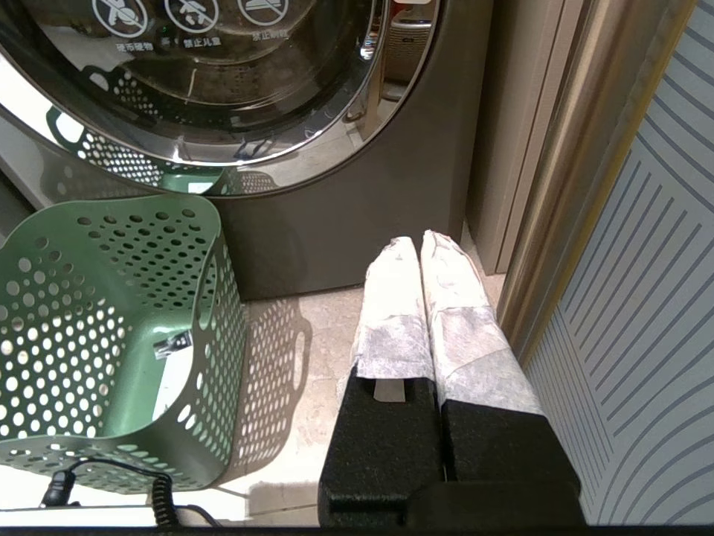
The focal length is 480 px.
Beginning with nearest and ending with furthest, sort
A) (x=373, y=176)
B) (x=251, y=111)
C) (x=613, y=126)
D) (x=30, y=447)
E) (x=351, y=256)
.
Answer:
(x=613, y=126) < (x=30, y=447) < (x=251, y=111) < (x=373, y=176) < (x=351, y=256)

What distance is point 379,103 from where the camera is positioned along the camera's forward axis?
0.617m

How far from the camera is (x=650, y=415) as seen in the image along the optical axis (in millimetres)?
285

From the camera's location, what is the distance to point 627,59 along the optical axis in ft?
0.801

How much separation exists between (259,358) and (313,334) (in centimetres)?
10.5

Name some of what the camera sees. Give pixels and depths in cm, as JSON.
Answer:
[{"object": "beige wall panel", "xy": [508, 164], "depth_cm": 72.2}]

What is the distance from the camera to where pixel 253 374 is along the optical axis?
86.8 cm

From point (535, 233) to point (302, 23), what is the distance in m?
0.367

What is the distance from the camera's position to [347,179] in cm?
71.2

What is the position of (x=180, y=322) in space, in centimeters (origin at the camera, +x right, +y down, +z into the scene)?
(-33.3, 10.4, 92.8)

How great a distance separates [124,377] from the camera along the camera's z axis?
867 millimetres

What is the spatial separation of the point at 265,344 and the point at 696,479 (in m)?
0.741

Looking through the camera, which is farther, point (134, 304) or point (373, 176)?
point (134, 304)

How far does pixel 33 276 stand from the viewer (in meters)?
0.713

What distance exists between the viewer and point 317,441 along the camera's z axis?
77.8cm

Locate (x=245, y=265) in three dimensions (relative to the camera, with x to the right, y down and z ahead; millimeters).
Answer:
(-194, -5, 859)

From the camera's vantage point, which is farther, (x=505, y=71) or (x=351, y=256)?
(x=351, y=256)

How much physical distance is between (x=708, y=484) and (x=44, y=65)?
69.9 centimetres
